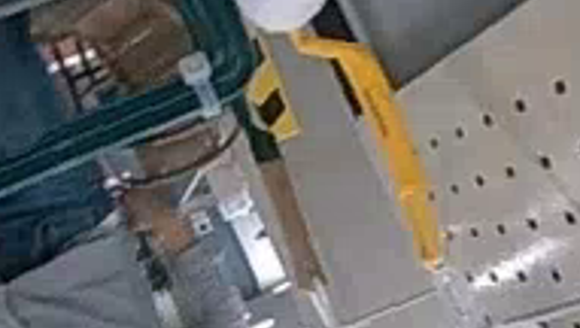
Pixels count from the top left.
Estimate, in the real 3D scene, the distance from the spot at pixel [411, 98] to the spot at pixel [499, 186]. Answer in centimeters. 8.1
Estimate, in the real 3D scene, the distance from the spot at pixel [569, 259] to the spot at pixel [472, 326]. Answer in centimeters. 9.3
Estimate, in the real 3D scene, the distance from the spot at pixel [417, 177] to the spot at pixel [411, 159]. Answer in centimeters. 0.7
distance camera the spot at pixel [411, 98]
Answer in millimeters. 403
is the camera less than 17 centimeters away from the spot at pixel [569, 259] no
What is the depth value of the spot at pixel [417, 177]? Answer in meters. 0.257
